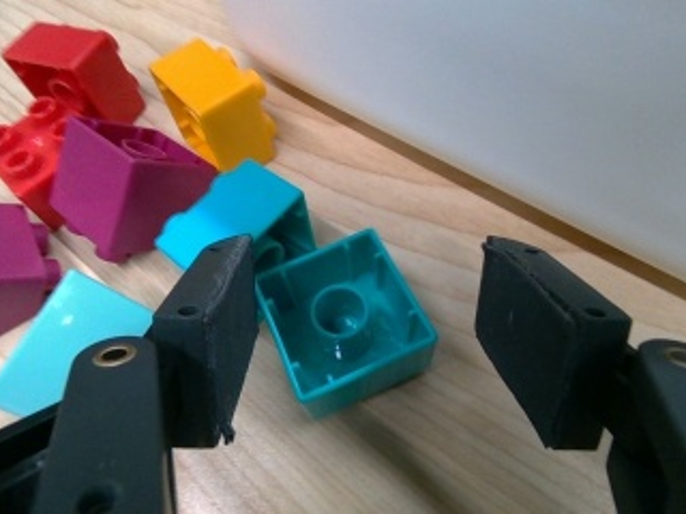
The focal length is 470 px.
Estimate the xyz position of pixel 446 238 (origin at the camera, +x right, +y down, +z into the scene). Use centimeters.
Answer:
(3.0, -0.5, 13.5)

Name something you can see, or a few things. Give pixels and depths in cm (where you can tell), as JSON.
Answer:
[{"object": "light blue brick", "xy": [241, 215], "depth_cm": 10.7}, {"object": "teal brick", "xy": [348, 322]}]

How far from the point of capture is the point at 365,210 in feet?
0.47

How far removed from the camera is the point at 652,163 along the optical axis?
0.09m

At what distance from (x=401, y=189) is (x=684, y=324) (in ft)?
0.27

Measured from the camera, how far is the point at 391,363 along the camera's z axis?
0.315 ft

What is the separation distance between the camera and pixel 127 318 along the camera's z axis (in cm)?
10.6

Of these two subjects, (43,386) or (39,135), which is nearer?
(43,386)

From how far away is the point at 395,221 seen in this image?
0.14m

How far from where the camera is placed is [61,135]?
14.3cm

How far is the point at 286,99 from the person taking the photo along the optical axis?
0.17 meters

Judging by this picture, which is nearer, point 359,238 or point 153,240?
point 359,238

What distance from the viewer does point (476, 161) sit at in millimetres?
125

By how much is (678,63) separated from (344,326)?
0.08 m

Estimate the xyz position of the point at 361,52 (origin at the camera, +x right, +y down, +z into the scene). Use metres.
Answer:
(0.005, -0.054, 0.122)

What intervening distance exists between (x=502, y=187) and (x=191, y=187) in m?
0.09

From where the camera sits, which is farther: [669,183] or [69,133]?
[69,133]

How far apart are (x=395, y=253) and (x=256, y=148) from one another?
56mm
